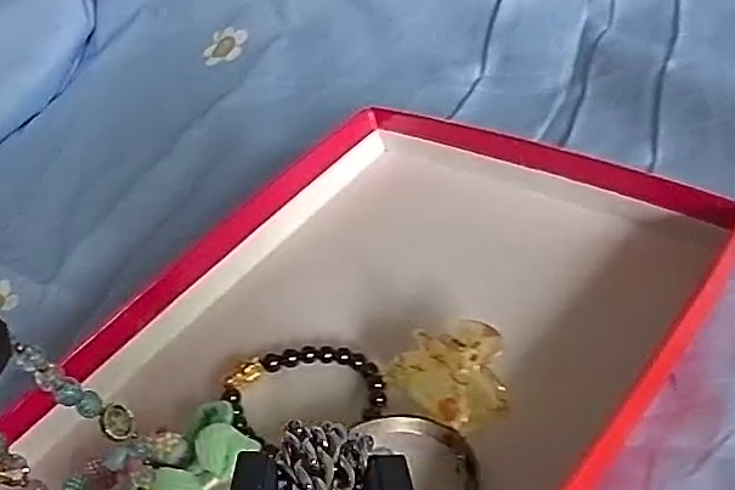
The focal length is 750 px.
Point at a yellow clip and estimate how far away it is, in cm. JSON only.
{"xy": [448, 370], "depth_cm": 25.7}
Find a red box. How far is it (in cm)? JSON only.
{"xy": [564, 370], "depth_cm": 26.5}
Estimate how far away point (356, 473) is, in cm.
12.3
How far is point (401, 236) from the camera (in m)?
0.353
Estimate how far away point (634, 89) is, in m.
0.389
